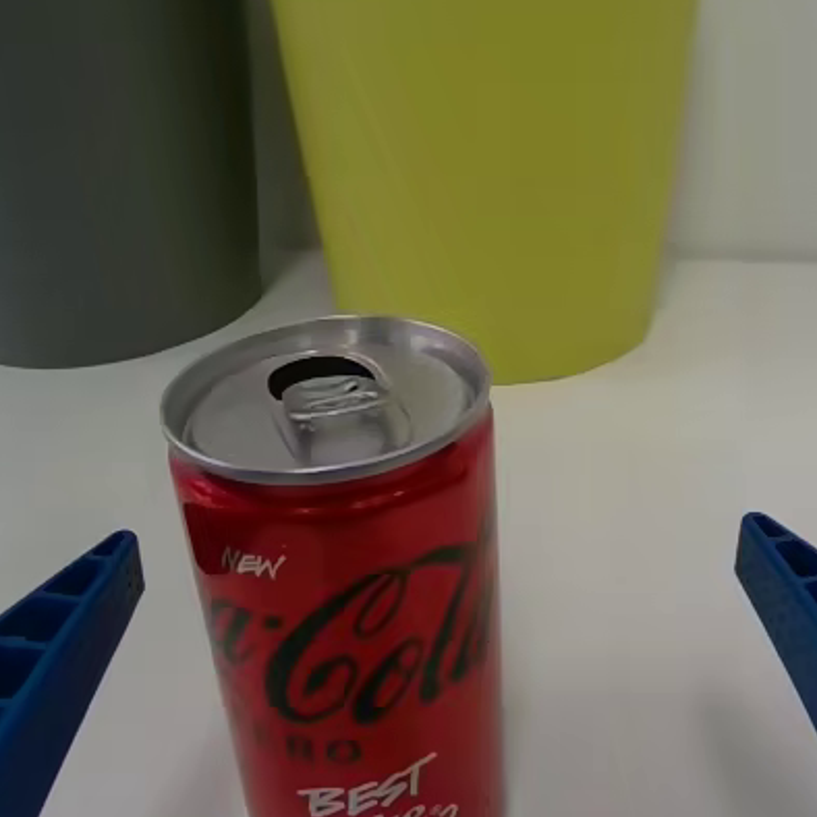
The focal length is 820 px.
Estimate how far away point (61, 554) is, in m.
0.255
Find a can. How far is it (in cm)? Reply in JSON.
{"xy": [341, 621], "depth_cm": 11.6}
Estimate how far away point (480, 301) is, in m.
0.332
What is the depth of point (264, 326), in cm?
42.5
